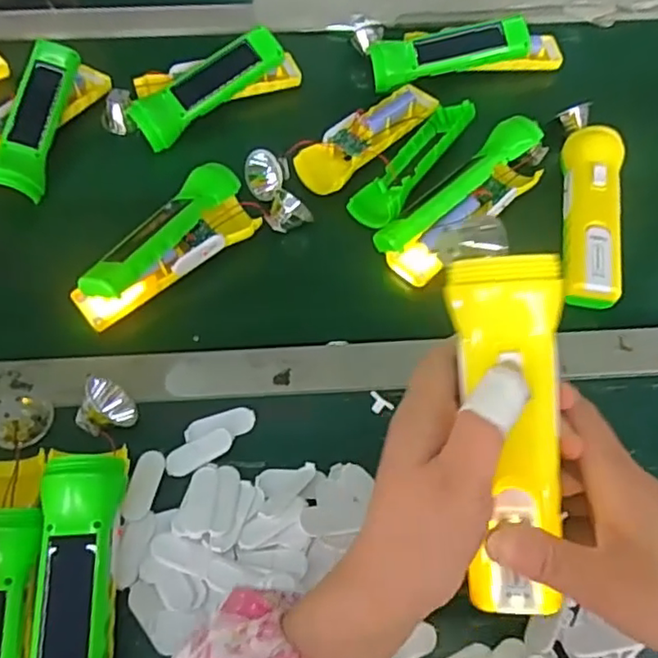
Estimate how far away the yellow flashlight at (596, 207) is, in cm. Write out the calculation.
Opposite edges: (588, 104), (595, 309)
Real size ≈ 18.1 cm
Size in the image = √((595 − 588)² + (309 − 104)²) = 205 px
Focal length ≈ 610 px
Depth = focal length × real size ÷ size in the image = 610 × 18.1 ÷ 205 = 53.9 cm
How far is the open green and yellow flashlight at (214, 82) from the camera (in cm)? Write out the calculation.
Opposite edges: (139, 132), (273, 35)
Real size ≈ 16.4 cm
Size in the image = √((273 − 139)² + (132 − 35)²) = 165 px
Depth = focal length × real size ÷ size in the image = 610 × 16.4 ÷ 165 = 60.6 cm
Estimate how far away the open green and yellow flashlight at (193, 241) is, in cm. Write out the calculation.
Opposite edges: (74, 290), (287, 176)
Real size ≈ 20.4 cm
Size in the image = √((287 − 74)² + (290 − 176)²) = 242 px
Depth = focal length × real size ÷ size in the image = 610 × 20.4 ÷ 242 = 51.4 cm
